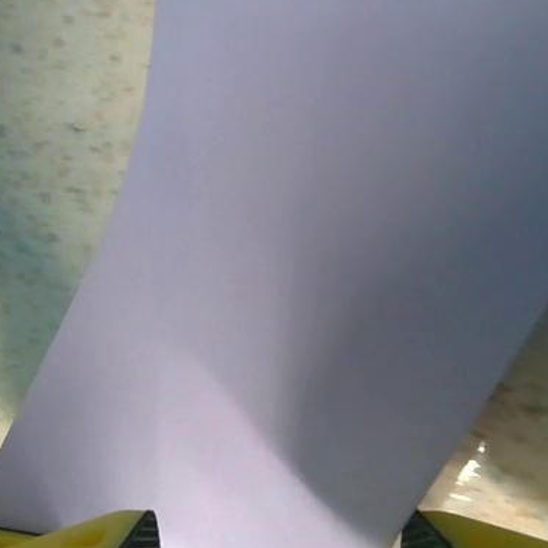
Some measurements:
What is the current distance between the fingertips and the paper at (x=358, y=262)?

5.1 centimeters

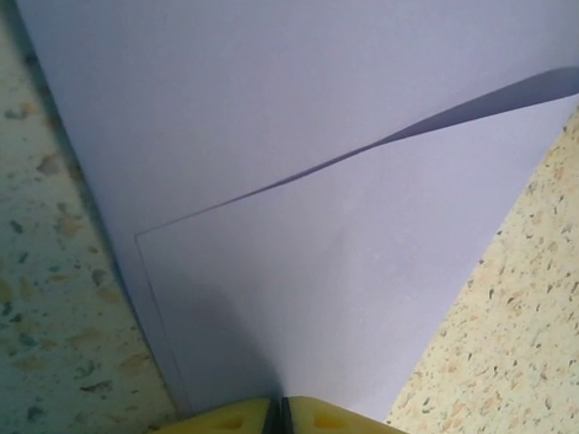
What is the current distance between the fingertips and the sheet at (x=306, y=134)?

5.4 centimeters

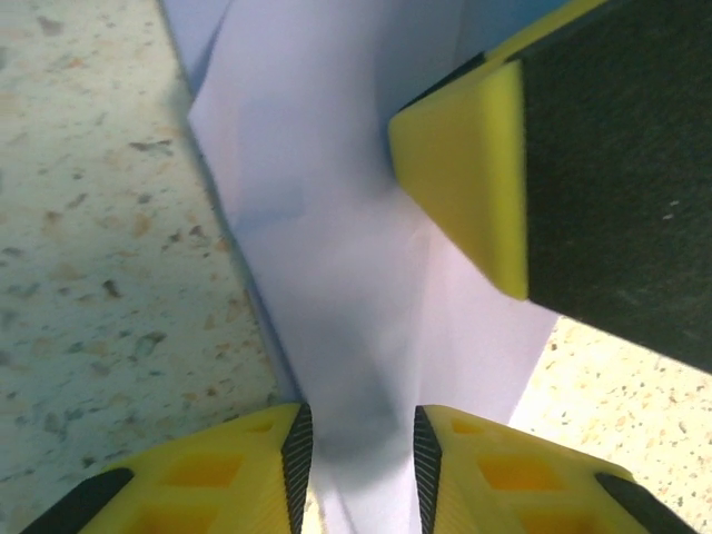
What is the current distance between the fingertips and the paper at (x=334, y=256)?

3.7 centimeters

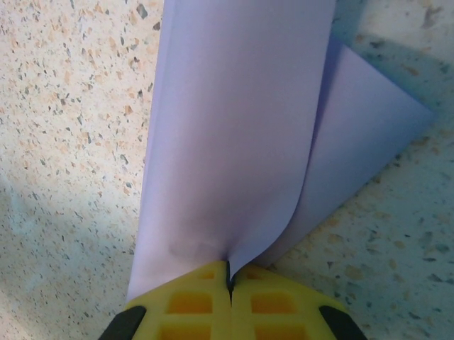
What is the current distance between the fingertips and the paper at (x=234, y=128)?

5.0 centimeters

